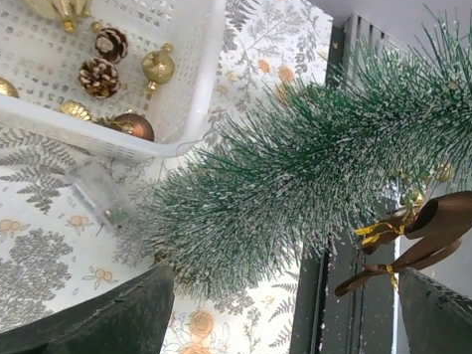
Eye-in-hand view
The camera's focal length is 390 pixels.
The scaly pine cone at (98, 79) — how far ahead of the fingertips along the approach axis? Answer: 31.0cm.
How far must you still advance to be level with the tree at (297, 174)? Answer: 9.8cm.
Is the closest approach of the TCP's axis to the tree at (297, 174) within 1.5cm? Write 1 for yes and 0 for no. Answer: 0
